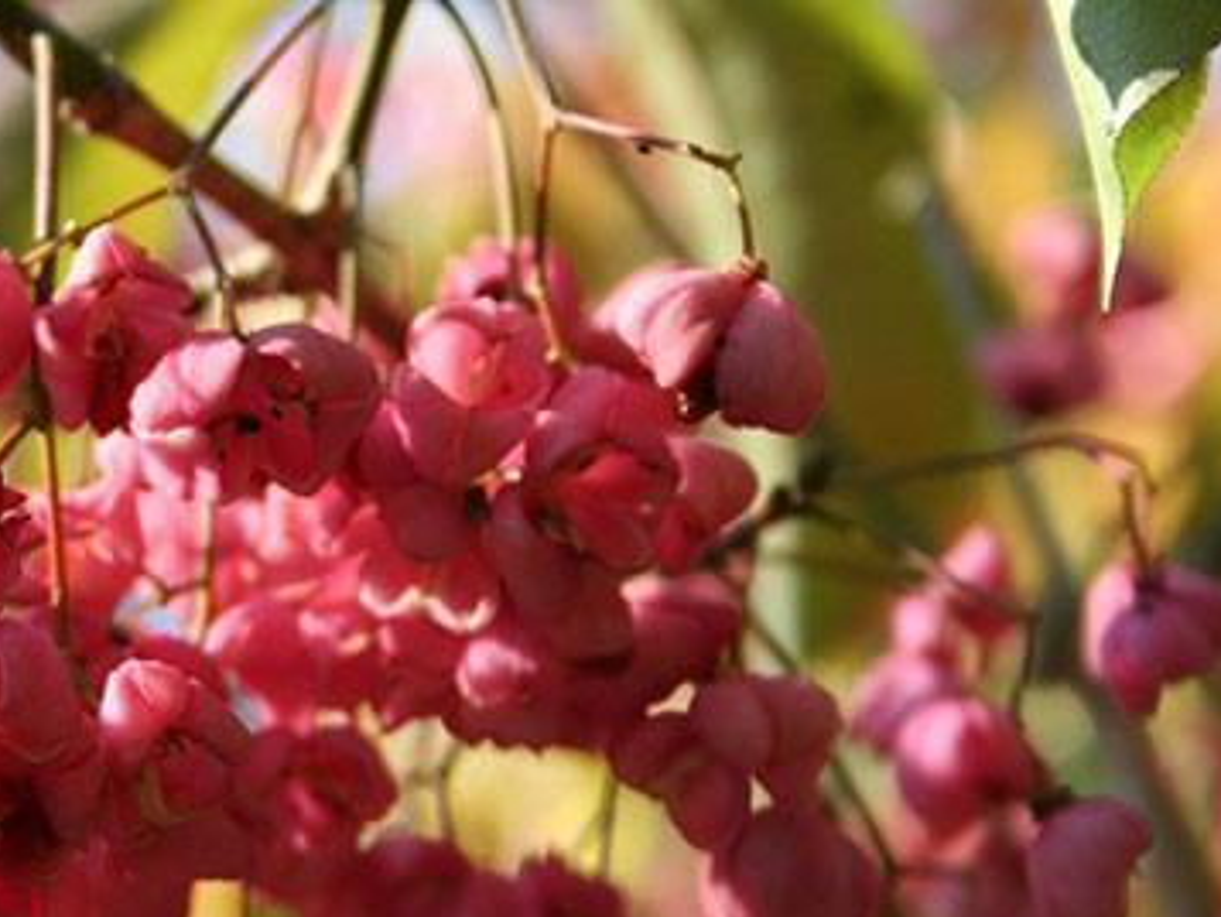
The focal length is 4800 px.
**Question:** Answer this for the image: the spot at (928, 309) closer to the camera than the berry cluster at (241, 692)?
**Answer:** no

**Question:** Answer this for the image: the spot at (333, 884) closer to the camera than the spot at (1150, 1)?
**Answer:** no

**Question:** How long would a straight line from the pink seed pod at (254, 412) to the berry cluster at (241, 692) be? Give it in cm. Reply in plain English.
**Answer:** Straight line: 2.8 centimetres.

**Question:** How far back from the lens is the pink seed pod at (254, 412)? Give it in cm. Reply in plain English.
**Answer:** The pink seed pod at (254, 412) sits about 25.7 centimetres away.

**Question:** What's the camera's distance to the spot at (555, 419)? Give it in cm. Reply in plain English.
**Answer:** It's 26.3 centimetres away.

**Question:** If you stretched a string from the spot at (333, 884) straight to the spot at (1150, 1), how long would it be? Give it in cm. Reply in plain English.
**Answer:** About 7.5 centimetres, straight-line.

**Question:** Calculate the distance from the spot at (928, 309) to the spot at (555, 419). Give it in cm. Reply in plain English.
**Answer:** Roughly 15.3 centimetres in a straight line.

